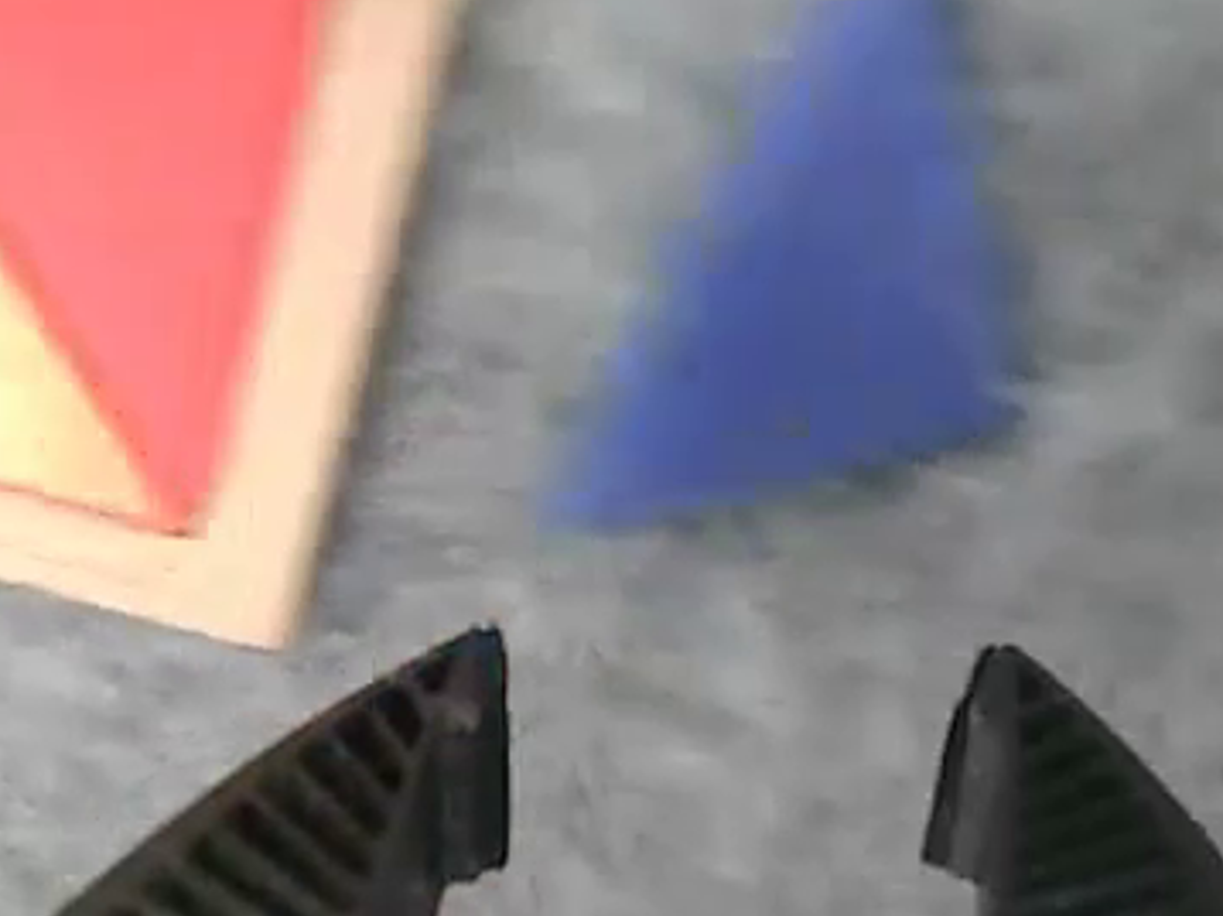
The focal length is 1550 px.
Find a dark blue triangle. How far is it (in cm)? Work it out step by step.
Position in the image: (814, 285)
Edge pixels: (700, 206), (1016, 376)
Span in the image = √((1016 - 700)² + (376 - 206)²) = 359 px
Real span ≈ 3.5 cm
Depth = focal length × real span / span in the image = 1550 × 3.5 / 359 = 15.1 cm
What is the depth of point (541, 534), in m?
0.159
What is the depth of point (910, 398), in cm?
15.1
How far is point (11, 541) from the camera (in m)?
0.148
